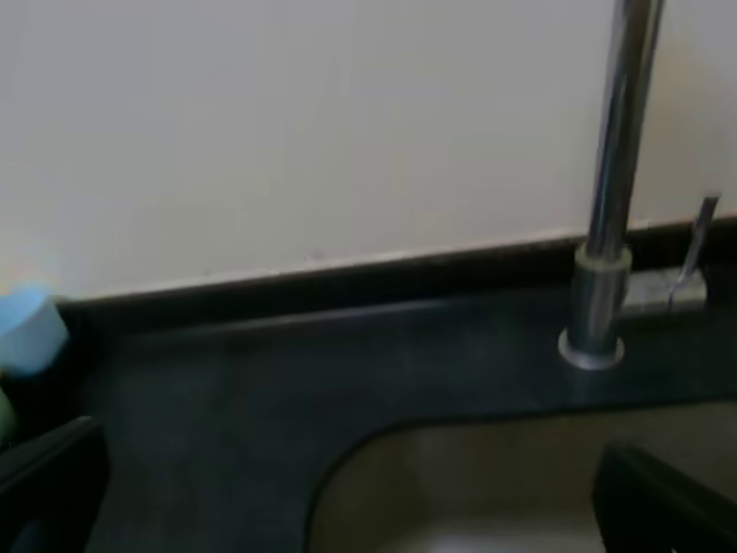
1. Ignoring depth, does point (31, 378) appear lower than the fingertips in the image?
no
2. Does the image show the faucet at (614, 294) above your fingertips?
yes
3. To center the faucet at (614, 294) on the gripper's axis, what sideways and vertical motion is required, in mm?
right: 185 mm and down: 103 mm
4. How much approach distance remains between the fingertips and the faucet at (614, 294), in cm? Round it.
25 cm
